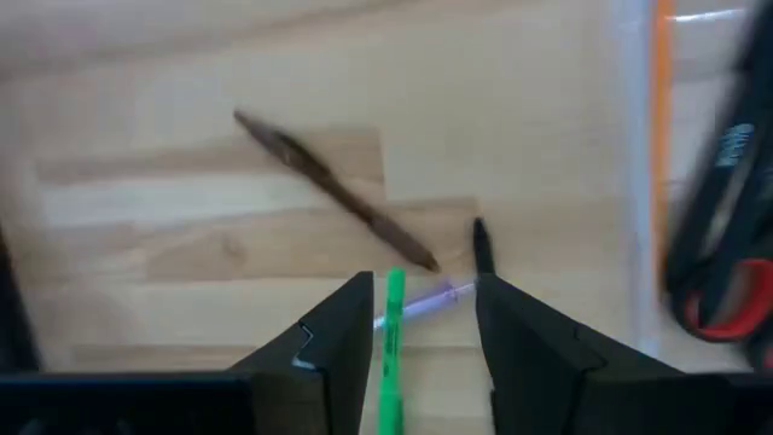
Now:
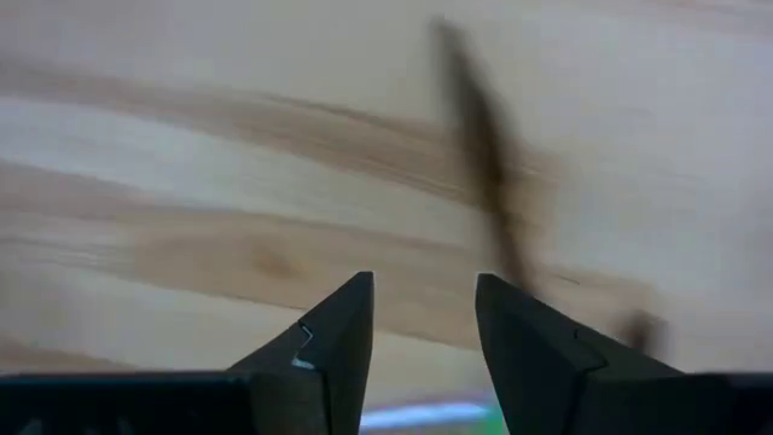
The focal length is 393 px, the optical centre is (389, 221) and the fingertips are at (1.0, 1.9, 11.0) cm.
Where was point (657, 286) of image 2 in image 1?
[476, 196]
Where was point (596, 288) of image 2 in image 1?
[436, 210]
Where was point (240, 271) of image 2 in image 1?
[212, 261]
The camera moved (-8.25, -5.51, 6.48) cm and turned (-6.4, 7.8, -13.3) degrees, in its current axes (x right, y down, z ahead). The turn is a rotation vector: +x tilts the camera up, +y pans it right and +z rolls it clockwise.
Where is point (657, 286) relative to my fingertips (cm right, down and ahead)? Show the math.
Same point in image 1: (476, 196)
Lens distortion: small
Corrected for the turn = (476, 196) rotated by (6.4, -7.8, 13.3) degrees = (431, 167)
Disparity in x = 431 − 657 = -226 px
Pixels from centre = 431 − 389 = 42 px
Depth = (focal length × move right − pixels from centre × move ahead) / disparity = (393 × (-8.25) − 42 × 6.48) / (-226) = (-3242.25 − 272.16) / (-226) = -3514.41 / (-226) = 15.6 cm
Right of the camera = (x − centre x) × depth / focal length = (657 − 389) × 15.6 / 393 = 10.6 cm
Down from the camera = (y − centre y) × depth / focal length = (286 − 221) × 15.6 / 393 = 2.6 cm
Offset = (right, down, depth) − fingertips = (10.6, 2.6, 15.6) − (1.0, 1.9, 11.0) = (9.6, 0.7, 4.6) cm
Between the fingers? no
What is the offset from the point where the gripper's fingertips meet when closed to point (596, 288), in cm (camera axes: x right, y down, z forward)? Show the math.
Same point in image 1: (436, 210)
Lens distortion: small
Corrected for the turn = (436, 210) rotated by (6.4, -7.8, 13.3) degrees = (389, 171)
Disparity in x = 389 − 596 = -207 px
Pixels from centre = 389 − 389 = 0 px
Depth = (focal length × move right − pixels from centre × move ahead) / disparity = (393 × (-8.25) − 0 × 6.48) / (-207) = (-3242.25 − 0) / (-207) = -3242.25 / (-207) = 15.7 cm
Right of the camera = (x − centre x) × depth / focal length = (596 − 389) × 15.7 / 393 = 8.3 cm
Down from the camera = (y − centre y) × depth / focal length = (288 − 221) × 15.7 / 393 = 2.7 cm
Offset = (right, down, depth) − fingertips = (8.3, 2.7, 15.7) − (1.0, 1.9, 11.0) = (7.3, 0.8, 4.7) cm
Between the fingers? no
